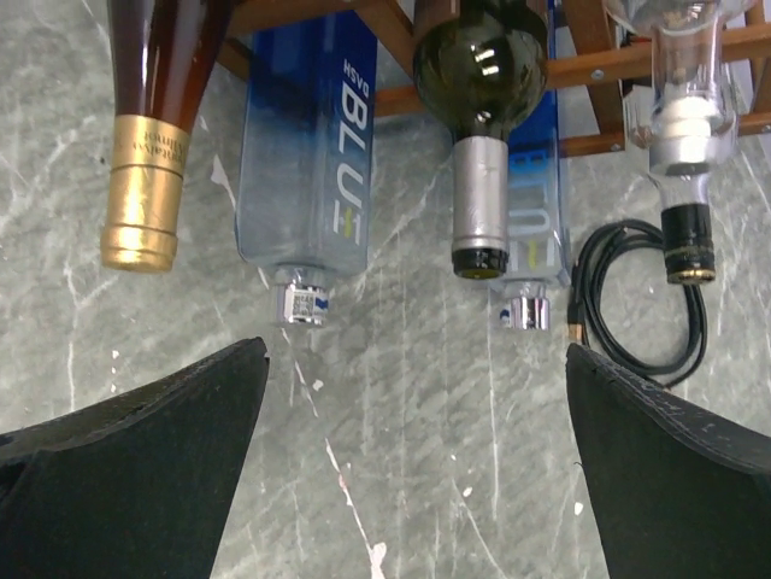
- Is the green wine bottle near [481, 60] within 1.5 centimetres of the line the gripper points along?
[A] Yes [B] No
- [B]
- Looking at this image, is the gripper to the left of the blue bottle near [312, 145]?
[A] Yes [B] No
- [B]
